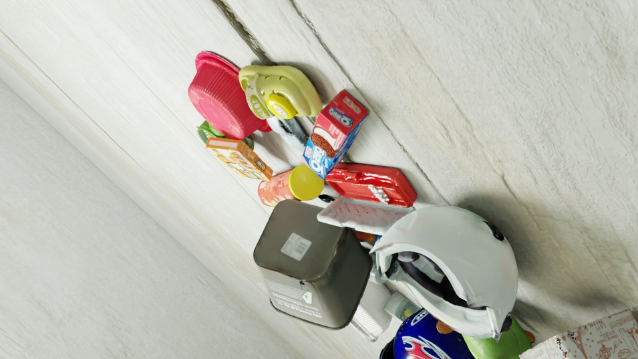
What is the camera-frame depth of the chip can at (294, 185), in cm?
127.2
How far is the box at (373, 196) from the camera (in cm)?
105.6
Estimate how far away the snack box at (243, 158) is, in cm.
121.8
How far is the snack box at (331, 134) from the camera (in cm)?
98.2
